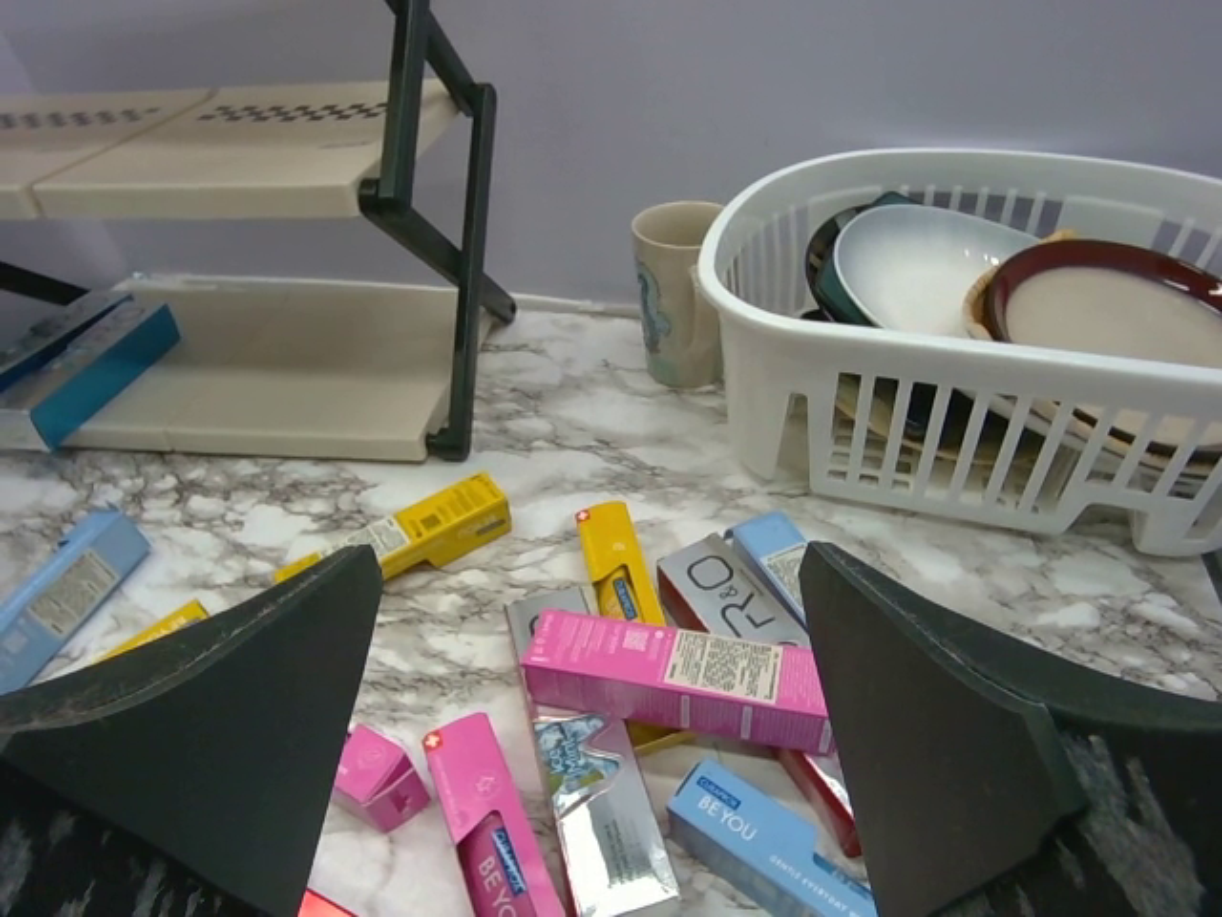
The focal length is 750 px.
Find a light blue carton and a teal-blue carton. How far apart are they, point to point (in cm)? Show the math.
Light blue carton: pixel (104, 549), depth ~ 52.0 cm
Teal-blue carton: pixel (732, 826), depth ~ 34.7 cm
Difference in the image plane ~ 42.7 cm
Depth difference = 52.0 - 34.7 = 17.3 cm
Distance = sqrt(difference in the image plane**2 + depth difference**2) = sqrt(42.7**2 + 17.3**2) = 46.1 cm
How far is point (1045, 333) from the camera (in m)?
0.513
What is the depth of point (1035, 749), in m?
0.066
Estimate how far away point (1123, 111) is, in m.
0.596
